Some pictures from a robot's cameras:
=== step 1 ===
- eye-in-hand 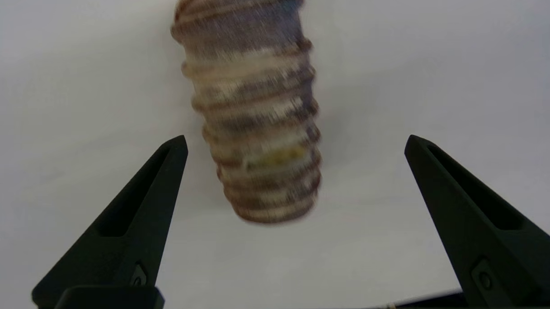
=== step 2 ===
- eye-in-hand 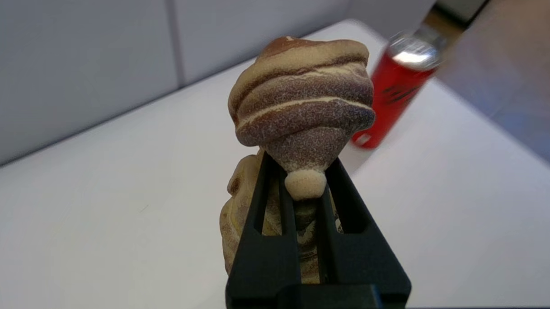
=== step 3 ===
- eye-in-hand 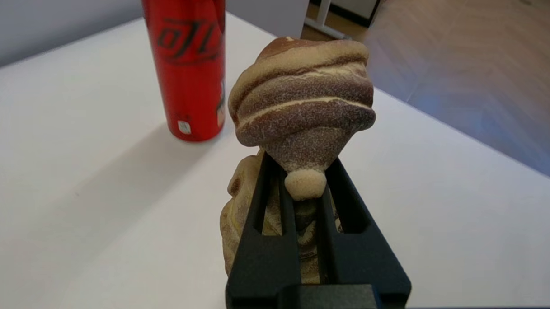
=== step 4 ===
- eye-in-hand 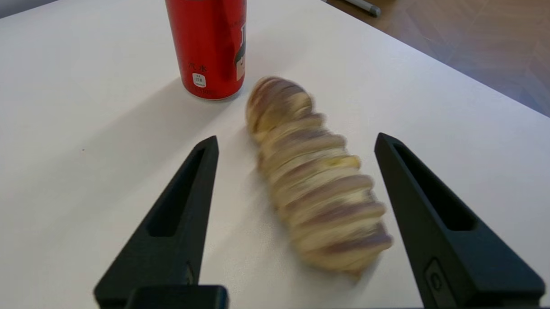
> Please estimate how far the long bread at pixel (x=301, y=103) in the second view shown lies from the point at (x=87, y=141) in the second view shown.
35.2 cm
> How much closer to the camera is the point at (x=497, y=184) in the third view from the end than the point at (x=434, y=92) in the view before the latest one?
114.5 cm
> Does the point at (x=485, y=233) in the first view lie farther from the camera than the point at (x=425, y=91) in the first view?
no
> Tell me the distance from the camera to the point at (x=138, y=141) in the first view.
19.8 cm
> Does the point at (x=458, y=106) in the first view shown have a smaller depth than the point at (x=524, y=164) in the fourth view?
yes
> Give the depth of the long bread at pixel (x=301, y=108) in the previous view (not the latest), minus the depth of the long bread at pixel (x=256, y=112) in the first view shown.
-5.6 cm
